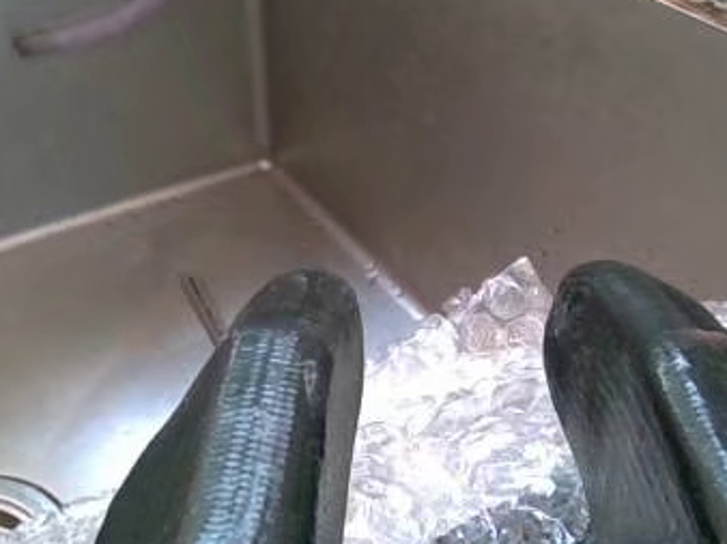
Operator: I want to know how far pixel (289,33) is from the camera. Give it in centimeters. Digits only.
Robot: 50.0
Operator: Pixel (69,446) or pixel (325,394), farther from camera?
Robot: pixel (69,446)
Operator: In this image, which is closer: pixel (558,164) or pixel (706,437)?
Robot: pixel (706,437)
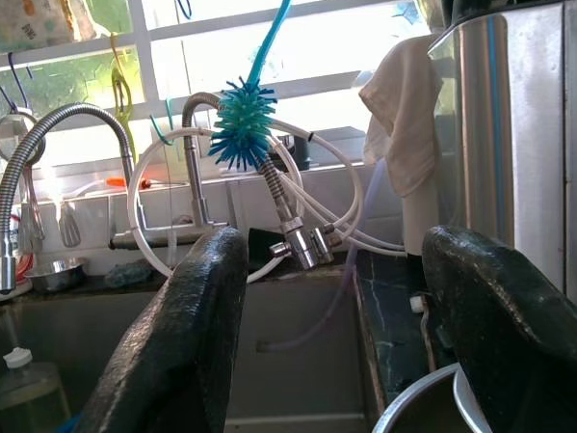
Operator: I want to know how far pixel (401,72) is from the camera. Give it in centimeters. Digits only.
Robot: 39.4
Operator: Pixel (197,301) or pixel (149,58), farther from camera?
Robot: pixel (149,58)
Operator: In this image, which is closer: pixel (390,422) or pixel (161,151)?
Robot: pixel (390,422)
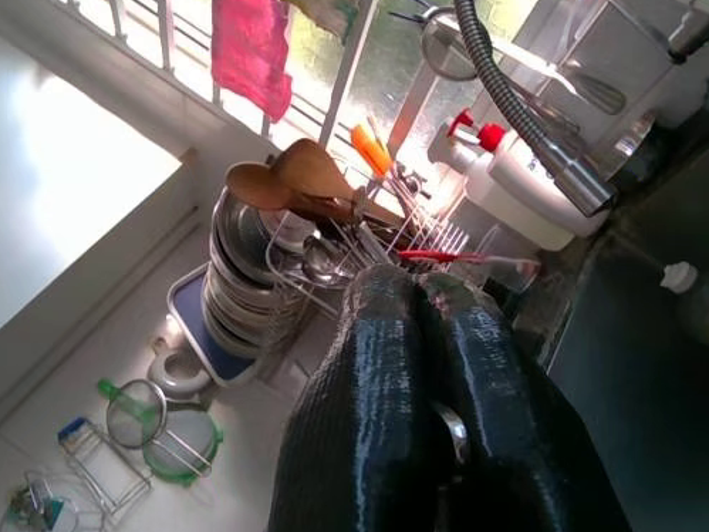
Operator: I want to know how far pixel (243,148) is from the camera. Give it in centimeters. Digits only.
Robot: 100.6
Operator: Pixel (189,60) or pixel (593,224), farther from camera?
Robot: pixel (189,60)
Operator: In this image, which is closer: pixel (583,22) or pixel (206,22)?
Robot: pixel (583,22)
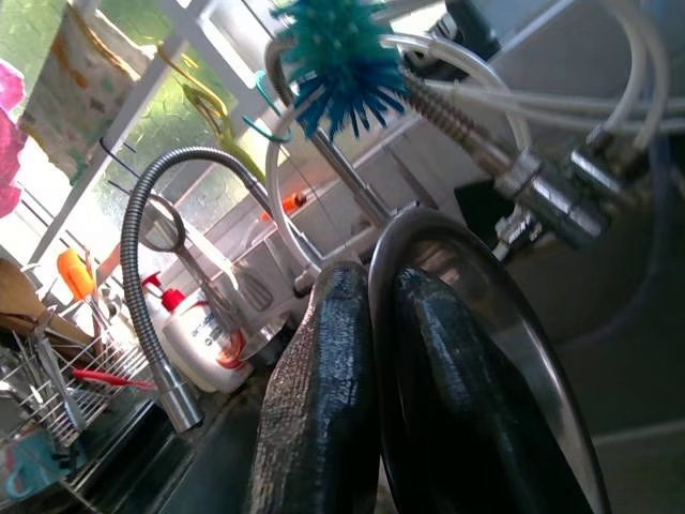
Operator: I want to know how far pixel (345,32) is from the camera. Give it in centimeters. Digits only.
Robot: 20.4
Operator: Pixel (593,139) or pixel (54,242), farther from camera?
Robot: pixel (54,242)
Operator: In this image, which is closer: pixel (115,49) or pixel (459,342)?
Robot: pixel (459,342)
